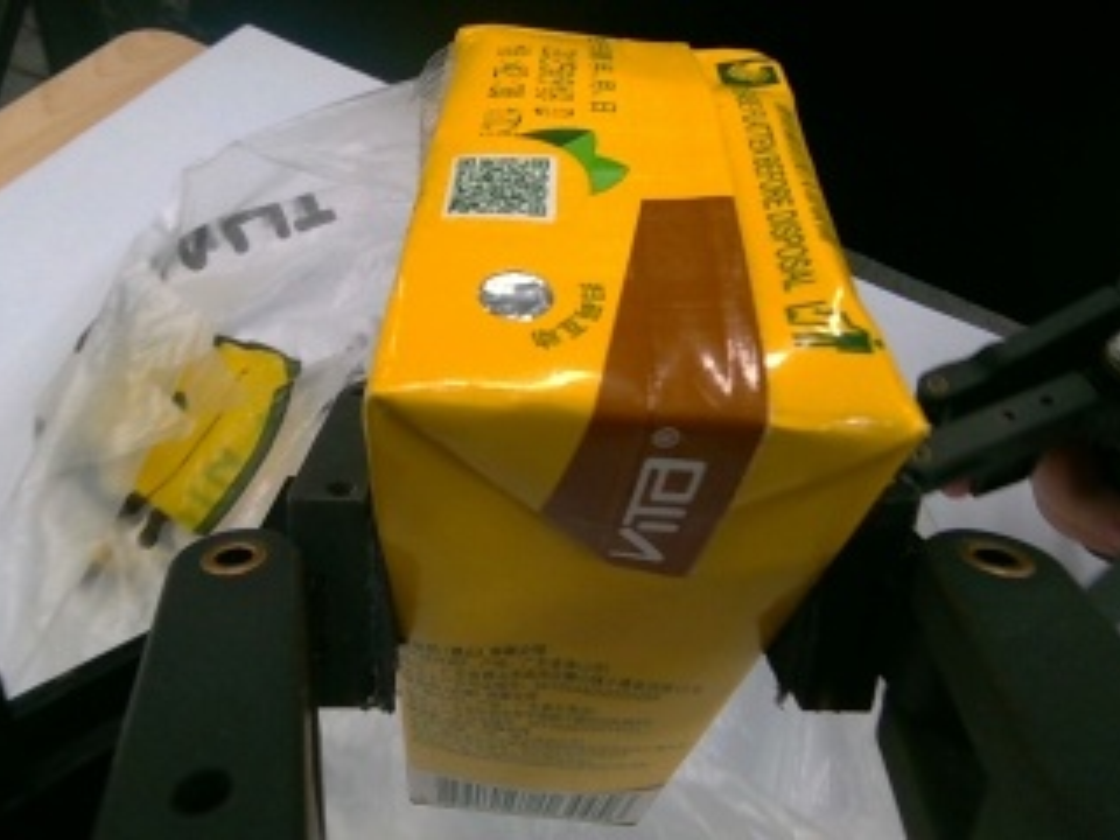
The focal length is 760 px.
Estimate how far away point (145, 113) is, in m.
0.369
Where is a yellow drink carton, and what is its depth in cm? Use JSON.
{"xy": [603, 435], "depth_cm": 6.1}
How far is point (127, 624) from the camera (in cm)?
22.6
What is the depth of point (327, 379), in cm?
27.1
